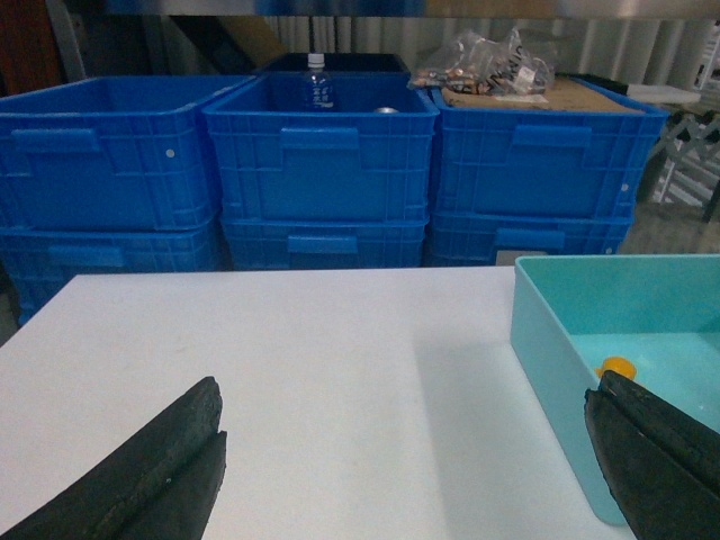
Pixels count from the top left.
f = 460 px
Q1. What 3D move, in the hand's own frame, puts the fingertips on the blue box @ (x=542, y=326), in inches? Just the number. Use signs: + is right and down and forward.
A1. 5.7, 6.6, 9.8

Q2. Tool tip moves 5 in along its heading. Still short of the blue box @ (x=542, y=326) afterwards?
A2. Yep.

